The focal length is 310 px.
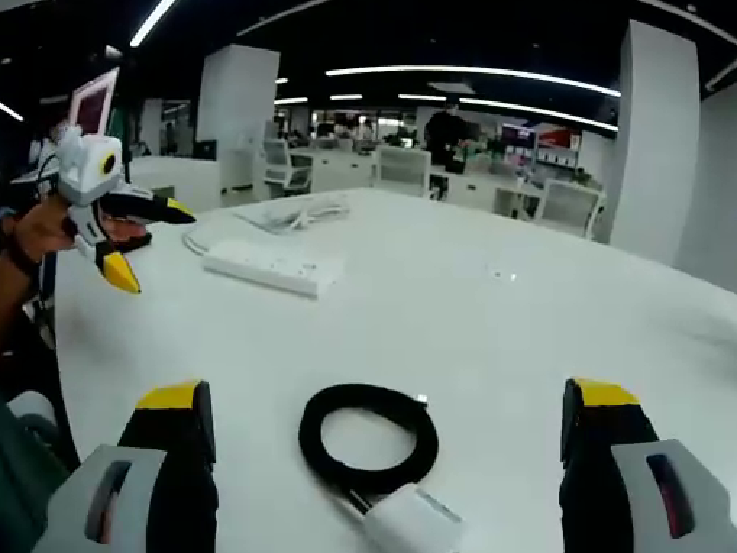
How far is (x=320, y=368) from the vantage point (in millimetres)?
277

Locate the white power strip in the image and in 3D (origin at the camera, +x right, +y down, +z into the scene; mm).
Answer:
[262, 267], at (-159, -13, 441)

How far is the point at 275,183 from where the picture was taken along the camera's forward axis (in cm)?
331.5

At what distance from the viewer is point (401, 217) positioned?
0.824 m

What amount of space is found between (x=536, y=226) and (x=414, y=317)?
0.773 metres

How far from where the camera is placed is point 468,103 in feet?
14.727

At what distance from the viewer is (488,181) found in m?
2.303

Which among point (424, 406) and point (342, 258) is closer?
point (424, 406)

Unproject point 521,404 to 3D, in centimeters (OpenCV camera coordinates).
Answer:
(14.2, 12.4, 24.4)

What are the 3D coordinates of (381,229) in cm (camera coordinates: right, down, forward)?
(3.0, -10.9, 70.4)

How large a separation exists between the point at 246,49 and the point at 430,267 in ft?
17.096

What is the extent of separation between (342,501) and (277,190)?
11.870 feet

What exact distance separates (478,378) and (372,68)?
534.4cm

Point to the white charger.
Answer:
(419, 530)

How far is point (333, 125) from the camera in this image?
4.859 metres

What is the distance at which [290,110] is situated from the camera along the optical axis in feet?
16.748

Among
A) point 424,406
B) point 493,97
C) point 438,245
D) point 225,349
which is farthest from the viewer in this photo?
point 493,97

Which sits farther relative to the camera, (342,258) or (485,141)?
(485,141)

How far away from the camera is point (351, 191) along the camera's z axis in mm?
1140
